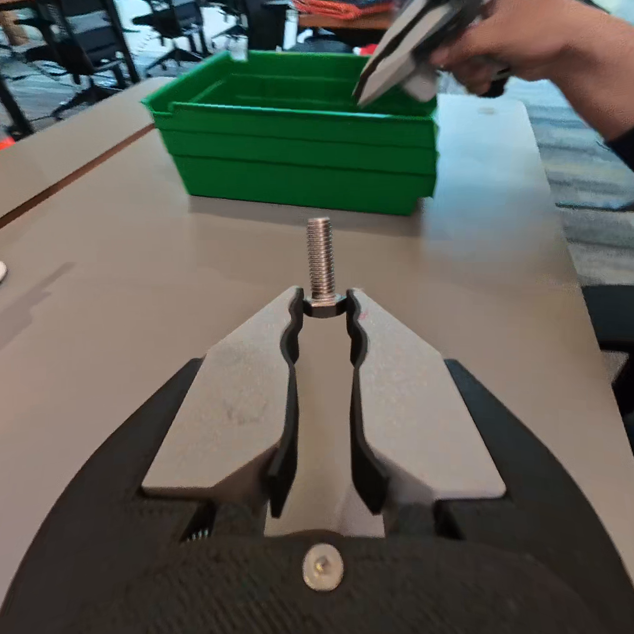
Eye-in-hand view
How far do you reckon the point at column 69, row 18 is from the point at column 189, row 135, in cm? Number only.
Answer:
282.3
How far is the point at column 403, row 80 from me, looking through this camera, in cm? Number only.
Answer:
34.0
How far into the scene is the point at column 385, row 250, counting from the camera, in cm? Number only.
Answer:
34.3
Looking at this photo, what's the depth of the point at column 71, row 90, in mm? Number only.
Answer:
3293
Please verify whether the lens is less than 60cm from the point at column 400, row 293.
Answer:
yes
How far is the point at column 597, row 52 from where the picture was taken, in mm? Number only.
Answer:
293
